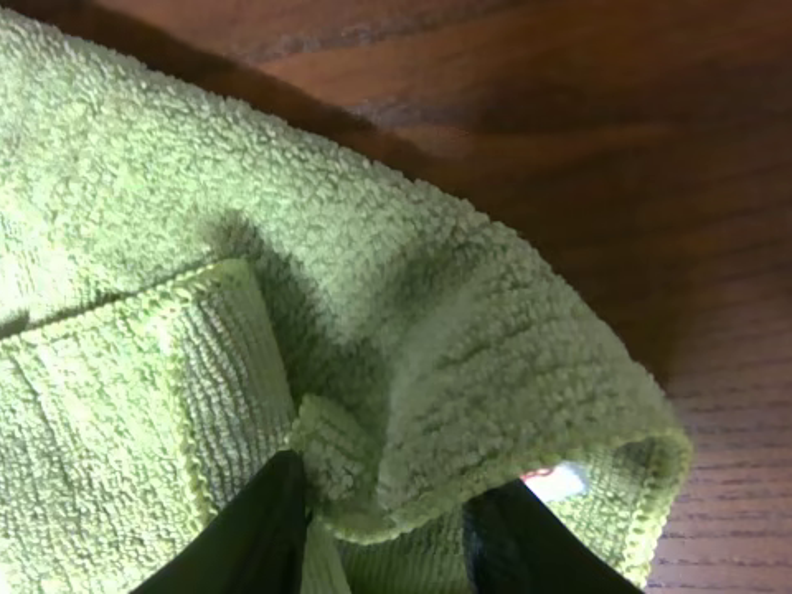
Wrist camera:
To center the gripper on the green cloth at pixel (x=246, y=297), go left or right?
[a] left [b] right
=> [a] left
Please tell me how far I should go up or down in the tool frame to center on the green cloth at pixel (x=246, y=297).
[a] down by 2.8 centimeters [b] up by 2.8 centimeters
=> [b] up by 2.8 centimeters
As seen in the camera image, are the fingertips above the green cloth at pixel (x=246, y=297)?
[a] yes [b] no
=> [b] no
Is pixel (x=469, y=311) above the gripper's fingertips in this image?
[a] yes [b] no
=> [a] yes
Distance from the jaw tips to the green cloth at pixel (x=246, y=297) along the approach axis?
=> 2.0 centimeters
